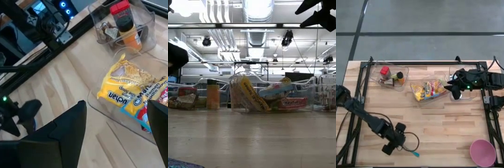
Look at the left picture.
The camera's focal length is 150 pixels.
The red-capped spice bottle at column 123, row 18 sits 0.405 meters from the camera.
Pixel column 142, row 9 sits 0.554 meters from the camera.
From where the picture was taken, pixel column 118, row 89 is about 0.333 meters away.
